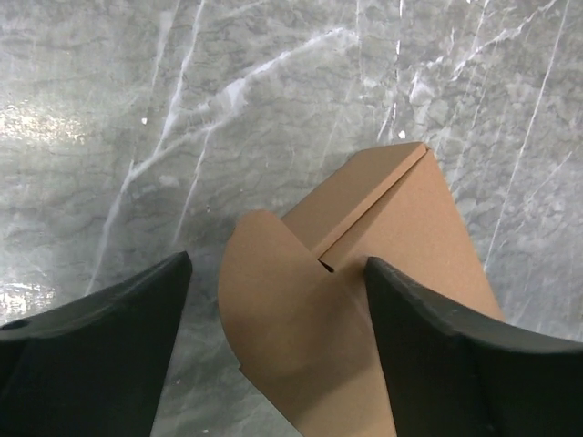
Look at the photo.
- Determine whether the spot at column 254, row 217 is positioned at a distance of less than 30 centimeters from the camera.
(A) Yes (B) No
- A
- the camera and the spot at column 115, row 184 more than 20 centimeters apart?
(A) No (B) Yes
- A
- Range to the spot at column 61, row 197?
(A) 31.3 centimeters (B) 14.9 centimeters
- B
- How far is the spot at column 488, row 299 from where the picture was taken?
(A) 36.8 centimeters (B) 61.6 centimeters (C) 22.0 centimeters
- C
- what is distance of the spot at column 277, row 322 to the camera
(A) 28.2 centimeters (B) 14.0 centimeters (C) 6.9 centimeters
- B
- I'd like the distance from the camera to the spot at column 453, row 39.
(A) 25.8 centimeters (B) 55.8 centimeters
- A
